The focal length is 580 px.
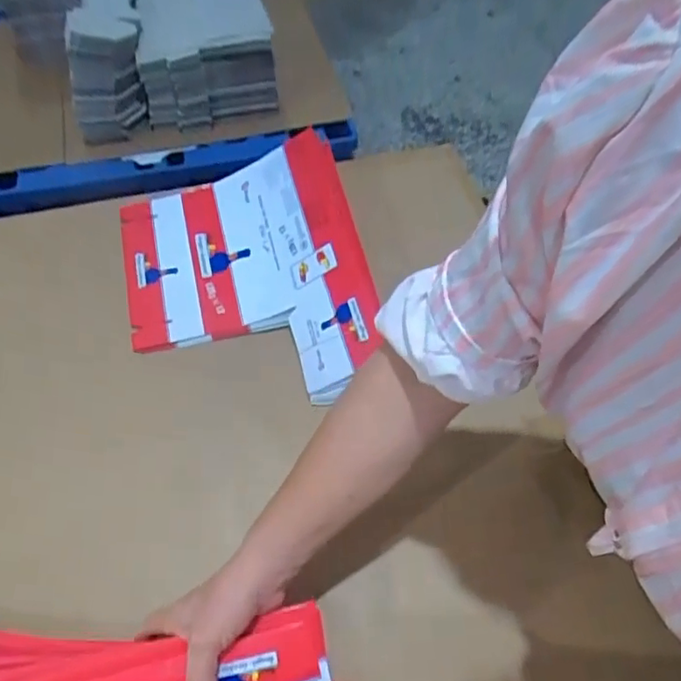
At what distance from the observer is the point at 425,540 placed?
0.584 metres

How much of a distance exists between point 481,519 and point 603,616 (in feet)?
0.463

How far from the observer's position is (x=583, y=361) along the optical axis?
0.320m

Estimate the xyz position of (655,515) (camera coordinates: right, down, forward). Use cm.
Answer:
(16.2, 9.0, 29.5)

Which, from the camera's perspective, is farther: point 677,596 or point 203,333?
point 203,333

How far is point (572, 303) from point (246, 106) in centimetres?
180.2

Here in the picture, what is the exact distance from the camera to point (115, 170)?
1.740m

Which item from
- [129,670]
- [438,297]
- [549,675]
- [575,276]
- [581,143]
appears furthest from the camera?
[549,675]

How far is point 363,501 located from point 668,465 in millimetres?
241

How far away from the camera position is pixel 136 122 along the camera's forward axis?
185.3 centimetres

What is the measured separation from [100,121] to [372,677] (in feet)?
6.080

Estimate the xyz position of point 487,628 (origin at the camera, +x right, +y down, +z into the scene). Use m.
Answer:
(0.142, 0.278, 0.555)

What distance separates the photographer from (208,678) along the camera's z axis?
0.447 metres

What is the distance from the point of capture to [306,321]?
691 millimetres

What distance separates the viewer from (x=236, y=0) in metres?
1.977

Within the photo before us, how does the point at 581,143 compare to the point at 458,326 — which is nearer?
the point at 581,143

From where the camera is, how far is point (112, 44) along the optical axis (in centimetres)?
176.0

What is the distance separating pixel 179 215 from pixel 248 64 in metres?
1.235

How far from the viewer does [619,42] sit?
0.242 m

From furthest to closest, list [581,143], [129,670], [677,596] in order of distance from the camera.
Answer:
[129,670] > [677,596] > [581,143]

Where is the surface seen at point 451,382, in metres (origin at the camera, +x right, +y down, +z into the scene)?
(0.075, 0.029, 0.391)

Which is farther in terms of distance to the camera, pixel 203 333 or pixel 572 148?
pixel 203 333

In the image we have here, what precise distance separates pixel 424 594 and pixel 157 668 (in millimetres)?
250
